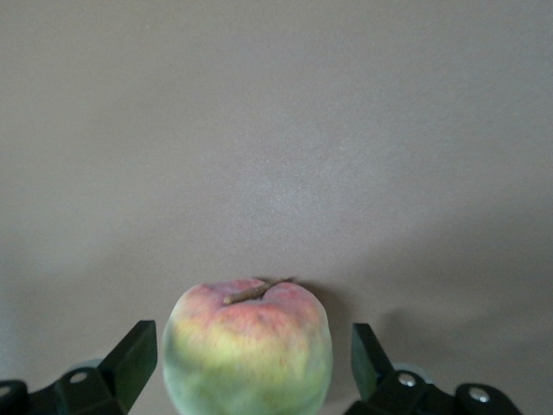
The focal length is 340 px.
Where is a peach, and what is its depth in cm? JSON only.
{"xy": [244, 356], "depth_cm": 13.0}
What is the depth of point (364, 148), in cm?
18.4
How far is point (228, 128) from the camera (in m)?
0.21
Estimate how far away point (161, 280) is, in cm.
21.8
